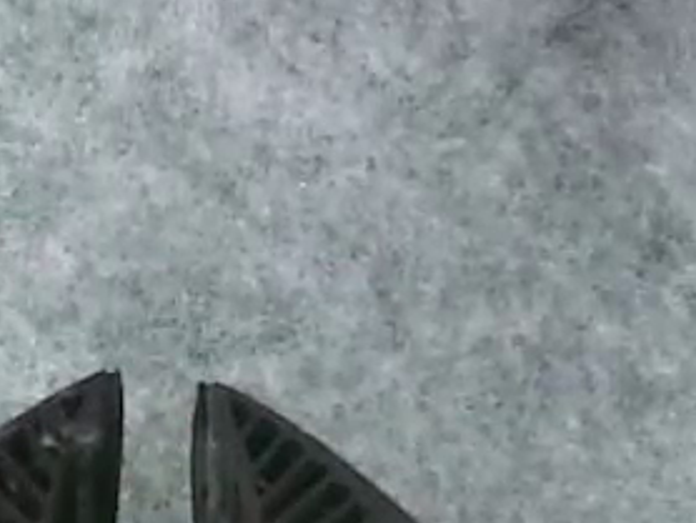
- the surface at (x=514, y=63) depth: 22.5 cm.
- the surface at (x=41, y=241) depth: 19.6 cm.
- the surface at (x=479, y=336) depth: 22.0 cm.
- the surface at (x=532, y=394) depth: 22.3 cm.
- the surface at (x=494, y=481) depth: 22.0 cm.
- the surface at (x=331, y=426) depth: 21.1 cm.
